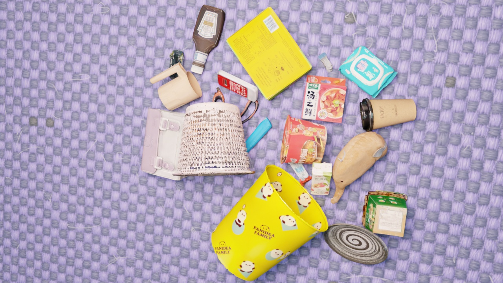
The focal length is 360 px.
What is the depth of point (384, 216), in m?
0.932
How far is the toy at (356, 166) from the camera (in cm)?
98.2
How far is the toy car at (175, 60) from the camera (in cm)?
109.3
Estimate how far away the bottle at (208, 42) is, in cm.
106.7
